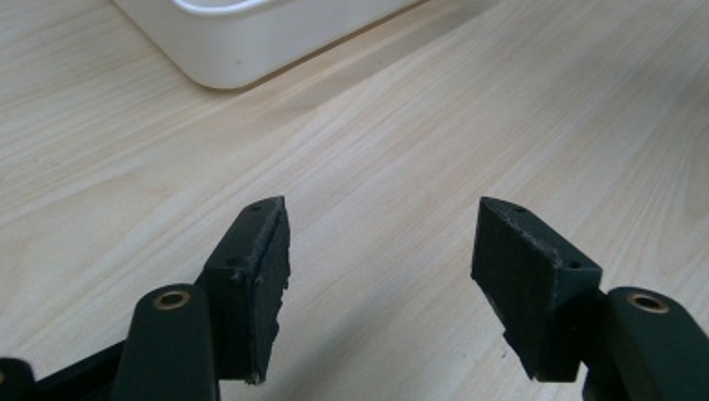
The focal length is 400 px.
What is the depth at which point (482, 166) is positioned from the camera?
0.196 meters

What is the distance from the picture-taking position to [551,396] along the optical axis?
14.4 centimetres

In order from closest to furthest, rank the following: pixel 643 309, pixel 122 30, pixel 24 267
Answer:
pixel 643 309 → pixel 24 267 → pixel 122 30

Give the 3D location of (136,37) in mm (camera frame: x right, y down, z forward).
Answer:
(-117, -87, 211)

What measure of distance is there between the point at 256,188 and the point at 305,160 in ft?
0.087

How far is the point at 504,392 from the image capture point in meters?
0.142

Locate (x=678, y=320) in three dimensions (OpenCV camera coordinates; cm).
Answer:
(5.1, 1.9, 6.3)

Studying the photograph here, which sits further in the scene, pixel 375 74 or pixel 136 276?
pixel 375 74

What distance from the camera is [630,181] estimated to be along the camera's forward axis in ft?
0.671

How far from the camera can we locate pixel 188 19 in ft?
0.507

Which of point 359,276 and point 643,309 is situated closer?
point 643,309

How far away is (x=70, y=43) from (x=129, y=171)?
93 mm

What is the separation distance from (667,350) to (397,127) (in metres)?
0.158

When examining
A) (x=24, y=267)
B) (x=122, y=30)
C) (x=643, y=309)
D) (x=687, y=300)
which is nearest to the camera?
(x=643, y=309)

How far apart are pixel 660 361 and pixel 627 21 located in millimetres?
315

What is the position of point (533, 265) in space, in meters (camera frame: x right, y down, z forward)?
(0.034, 0.012, 0.076)

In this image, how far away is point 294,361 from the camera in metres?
0.139

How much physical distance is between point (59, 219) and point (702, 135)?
1.075 ft

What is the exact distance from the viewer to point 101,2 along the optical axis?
0.222 m

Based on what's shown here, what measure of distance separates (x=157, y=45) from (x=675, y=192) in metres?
0.280

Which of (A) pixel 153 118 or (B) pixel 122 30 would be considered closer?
(A) pixel 153 118

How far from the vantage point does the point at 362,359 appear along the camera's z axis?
0.142 m

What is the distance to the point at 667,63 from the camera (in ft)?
0.867
